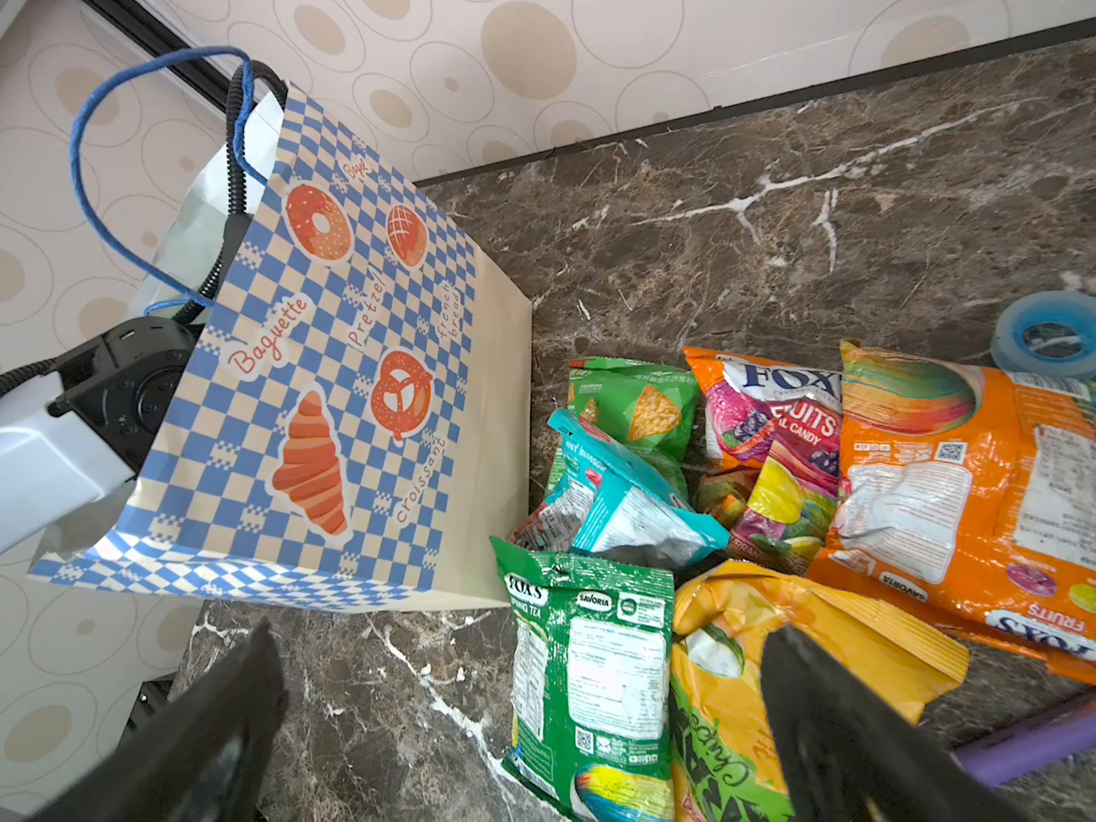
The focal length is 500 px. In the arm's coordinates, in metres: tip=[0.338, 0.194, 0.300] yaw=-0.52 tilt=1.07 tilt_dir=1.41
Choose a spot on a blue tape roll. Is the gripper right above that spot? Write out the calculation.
Blue tape roll: at (1054, 335)
Spot straight below the gripper: (771, 654)
Error right in the image ≈ 0.185 m
Error up in the image ≈ 0.146 m
Image right, in the arm's axes = (cos(yaw), sin(yaw)) = (cos(-0.52), sin(-0.52)) = (0.868, -0.497)
Image up, in the arm's axes = (-sin(yaw), cos(yaw)) = (0.497, 0.868)
Move = error right * image right + error up * image up = 0.185 * (0.868, -0.497) + 0.146 * (0.497, 0.868) = (0.233, 0.035) m
Target = tip + move = (0.338, 0.194) + (0.233, 0.035) = (0.571, 0.229) m
Distance to move = sqrt(0.233^2 + 0.035^2) = 0.236 m
Lined up (within 0.02 m)? 0.236 >= 0.02, so no
